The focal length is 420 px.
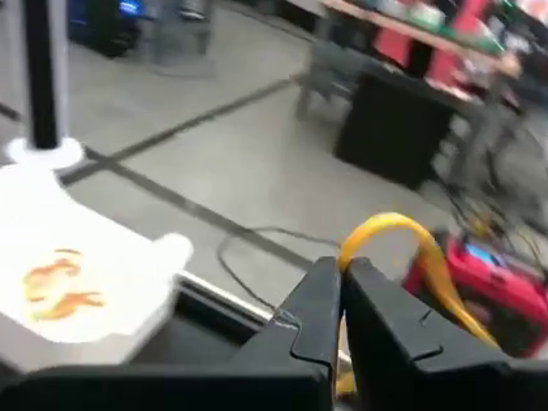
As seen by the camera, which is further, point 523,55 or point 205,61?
point 205,61

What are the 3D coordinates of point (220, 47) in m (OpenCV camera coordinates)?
(-0.469, -1.413, 3.831)

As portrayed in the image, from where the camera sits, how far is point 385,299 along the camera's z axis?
7.7 centimetres

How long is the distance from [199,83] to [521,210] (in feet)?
7.762

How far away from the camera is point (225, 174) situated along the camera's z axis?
2.195m

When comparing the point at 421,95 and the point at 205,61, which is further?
the point at 205,61

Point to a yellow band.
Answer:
(436, 272)

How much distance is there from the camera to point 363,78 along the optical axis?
2.366 metres

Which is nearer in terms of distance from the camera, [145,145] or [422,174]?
[145,145]

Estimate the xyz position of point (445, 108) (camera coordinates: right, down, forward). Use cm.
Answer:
(94.4, -53.3, 225.6)

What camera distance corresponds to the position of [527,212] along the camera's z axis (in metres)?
2.661

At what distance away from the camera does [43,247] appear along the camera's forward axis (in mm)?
434

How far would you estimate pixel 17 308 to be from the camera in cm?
37.9

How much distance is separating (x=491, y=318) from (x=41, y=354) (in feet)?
4.777

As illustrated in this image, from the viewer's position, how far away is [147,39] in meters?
3.134

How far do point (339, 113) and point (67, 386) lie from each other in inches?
131.82

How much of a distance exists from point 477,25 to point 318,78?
1117 millimetres

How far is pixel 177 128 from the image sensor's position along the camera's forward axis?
246.0cm
